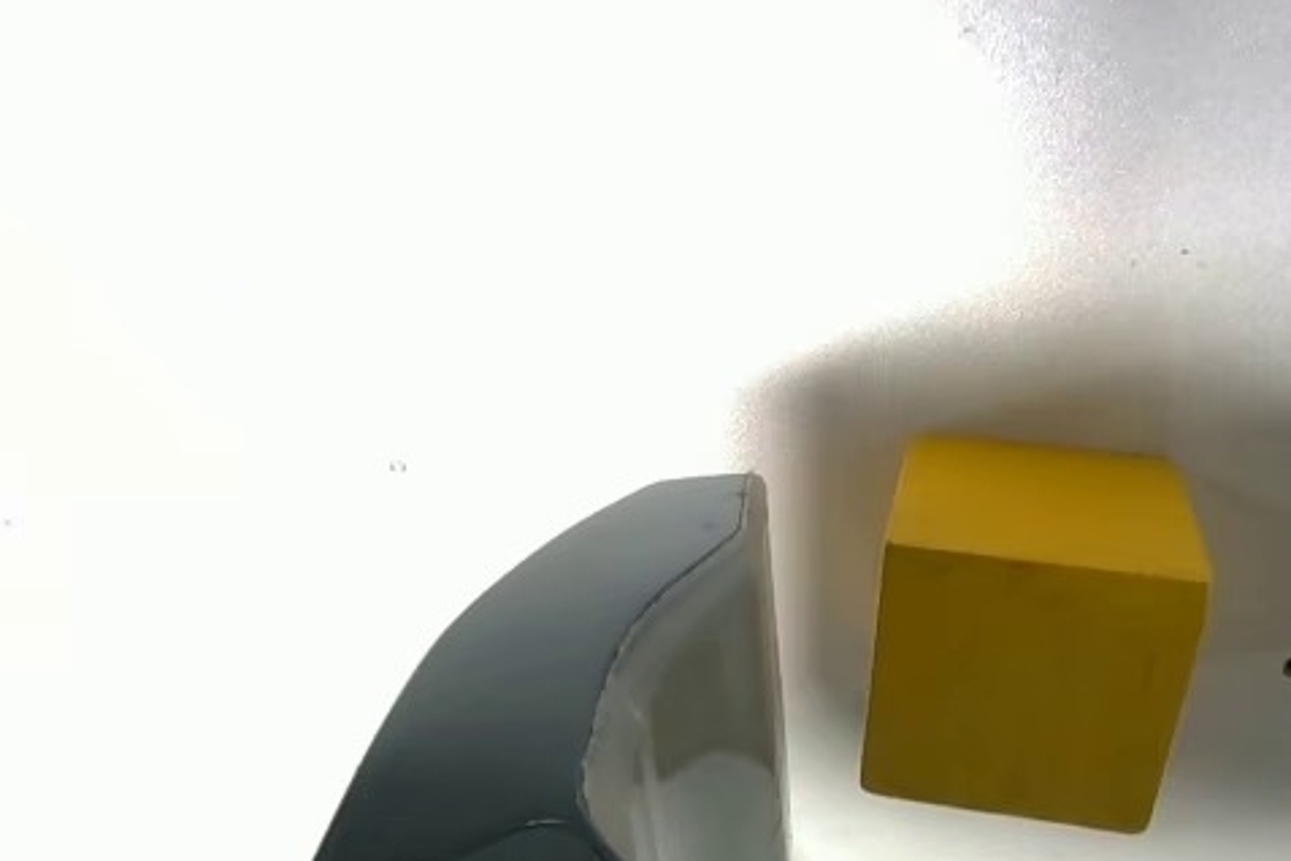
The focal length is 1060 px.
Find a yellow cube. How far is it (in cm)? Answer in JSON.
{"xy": [1043, 607], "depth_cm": 13.1}
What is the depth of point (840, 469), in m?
0.171
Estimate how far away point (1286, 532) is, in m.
0.160
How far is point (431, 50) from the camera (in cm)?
15.3
